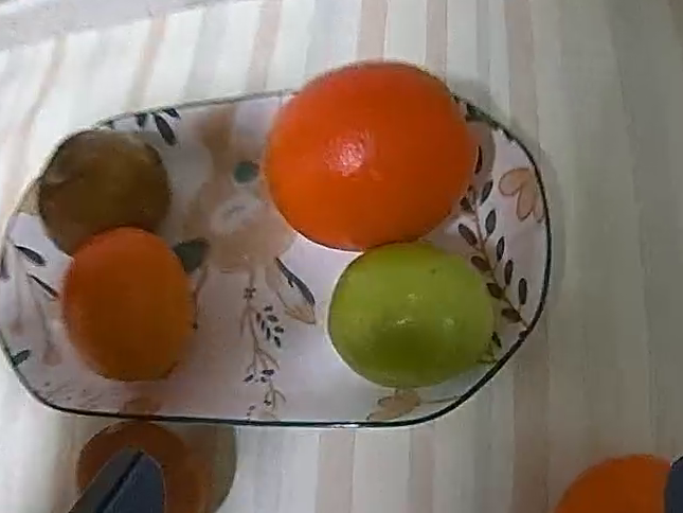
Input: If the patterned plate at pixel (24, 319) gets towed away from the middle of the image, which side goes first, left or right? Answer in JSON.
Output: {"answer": "left"}
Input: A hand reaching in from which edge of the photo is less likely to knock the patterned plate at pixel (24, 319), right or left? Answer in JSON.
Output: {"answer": "right"}
